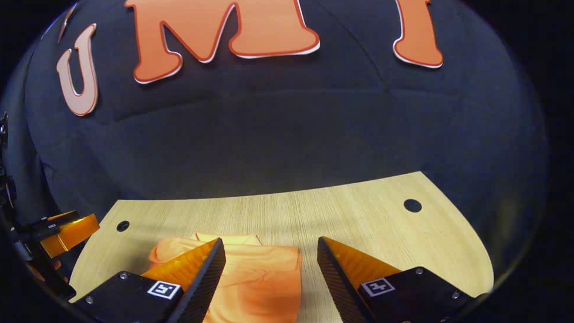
Q1. If you measured from the camera, would the spot at x=404, y=220 or the spot at x=420, y=161 be closer?
A. the spot at x=420, y=161
B. the spot at x=404, y=220
A1. B. the spot at x=404, y=220

Q2. checking depth order, the spot at x=256, y=211 or the spot at x=248, y=104 nearer the camera?
A. the spot at x=248, y=104
B. the spot at x=256, y=211
A2. A. the spot at x=248, y=104

Q3. What's the depth to the spot at x=384, y=58?
A. 21 centimetres
B. 36 centimetres
C. 61 centimetres
D. 12 centimetres
A3. A. 21 centimetres

Q4. Determine whether the spot at x=290, y=293 is positioned farther from the camera than the spot at x=299, y=197.
A. Yes
B. No
A4. B. No

